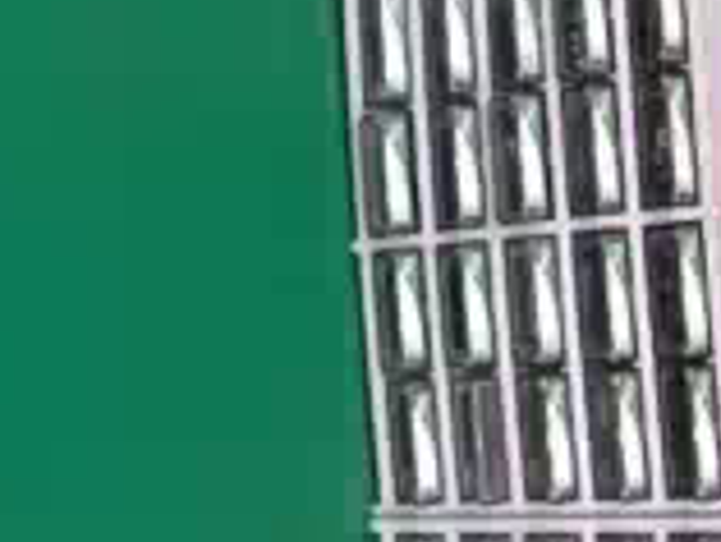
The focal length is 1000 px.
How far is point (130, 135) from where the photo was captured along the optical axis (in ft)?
1.54

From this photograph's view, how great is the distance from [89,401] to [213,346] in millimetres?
81

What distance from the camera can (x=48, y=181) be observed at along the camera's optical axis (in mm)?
429

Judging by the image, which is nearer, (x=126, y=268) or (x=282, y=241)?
(x=126, y=268)

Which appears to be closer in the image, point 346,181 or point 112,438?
point 112,438

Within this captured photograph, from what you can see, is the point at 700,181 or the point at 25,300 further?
the point at 700,181

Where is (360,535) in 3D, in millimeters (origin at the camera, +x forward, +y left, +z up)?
(603, -2, -157)

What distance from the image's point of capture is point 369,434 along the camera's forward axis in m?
0.62

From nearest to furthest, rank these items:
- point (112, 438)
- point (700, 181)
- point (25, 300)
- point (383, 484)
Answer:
point (25, 300) < point (112, 438) < point (700, 181) < point (383, 484)

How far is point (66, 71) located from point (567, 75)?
10.18 inches

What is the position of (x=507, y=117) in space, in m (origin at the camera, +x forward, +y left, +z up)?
(0.571, -0.085, 0.089)

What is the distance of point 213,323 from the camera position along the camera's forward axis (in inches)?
20.03

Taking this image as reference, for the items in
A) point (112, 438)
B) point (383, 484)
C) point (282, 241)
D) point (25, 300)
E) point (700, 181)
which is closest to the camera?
point (25, 300)

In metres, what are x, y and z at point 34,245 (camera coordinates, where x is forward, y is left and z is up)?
(0.422, 0.122, 0.010)

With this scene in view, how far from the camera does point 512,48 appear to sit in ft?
1.86

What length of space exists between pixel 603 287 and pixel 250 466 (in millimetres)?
208

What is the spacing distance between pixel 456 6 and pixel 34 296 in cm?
29.4

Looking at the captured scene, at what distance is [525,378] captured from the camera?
564 millimetres

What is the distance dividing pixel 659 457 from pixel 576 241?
0.421ft

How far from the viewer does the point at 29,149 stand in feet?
1.38

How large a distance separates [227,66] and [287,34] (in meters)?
0.06

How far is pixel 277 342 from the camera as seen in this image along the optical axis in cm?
55.4

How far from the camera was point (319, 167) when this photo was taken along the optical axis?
598 mm
